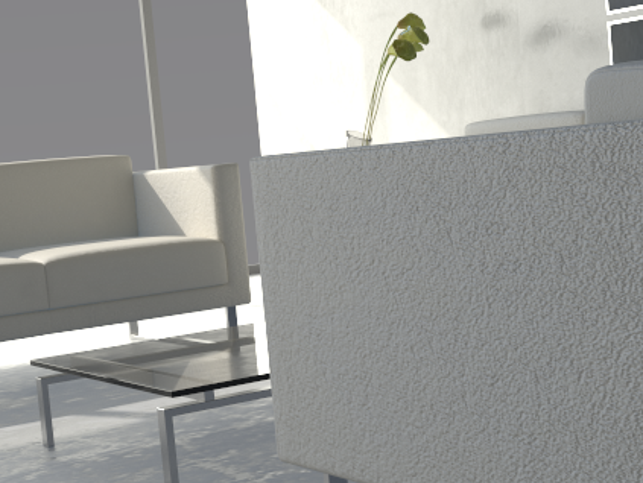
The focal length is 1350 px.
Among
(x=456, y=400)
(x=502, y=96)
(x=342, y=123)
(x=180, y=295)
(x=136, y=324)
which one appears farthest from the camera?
(x=342, y=123)

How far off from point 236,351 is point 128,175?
6.15ft

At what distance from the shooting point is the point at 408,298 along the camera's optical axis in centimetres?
161

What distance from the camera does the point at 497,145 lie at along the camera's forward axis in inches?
56.7

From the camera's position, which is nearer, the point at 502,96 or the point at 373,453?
the point at 373,453

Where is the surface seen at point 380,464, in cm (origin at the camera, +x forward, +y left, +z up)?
(170, -8, -28)

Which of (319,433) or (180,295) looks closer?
(319,433)

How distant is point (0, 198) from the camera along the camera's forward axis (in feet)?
14.4

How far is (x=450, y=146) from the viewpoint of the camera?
1510mm

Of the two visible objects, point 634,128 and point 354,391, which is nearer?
point 634,128

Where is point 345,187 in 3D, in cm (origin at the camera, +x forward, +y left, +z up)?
(170, -3, 7)

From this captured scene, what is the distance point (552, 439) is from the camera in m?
1.42

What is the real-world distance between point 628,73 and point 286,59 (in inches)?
172

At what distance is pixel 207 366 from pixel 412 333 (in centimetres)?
114

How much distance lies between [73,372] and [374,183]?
4.48 ft

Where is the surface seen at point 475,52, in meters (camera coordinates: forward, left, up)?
(4.63, -0.53, 0.65)

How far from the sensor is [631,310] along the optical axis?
1296mm

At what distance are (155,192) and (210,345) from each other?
1574 mm

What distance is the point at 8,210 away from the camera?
14.5ft

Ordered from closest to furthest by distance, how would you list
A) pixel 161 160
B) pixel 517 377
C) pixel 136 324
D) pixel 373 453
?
1. pixel 517 377
2. pixel 373 453
3. pixel 136 324
4. pixel 161 160

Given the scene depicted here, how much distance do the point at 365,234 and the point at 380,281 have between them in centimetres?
6

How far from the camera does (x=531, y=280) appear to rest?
142cm

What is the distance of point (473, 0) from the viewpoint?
15.1 ft
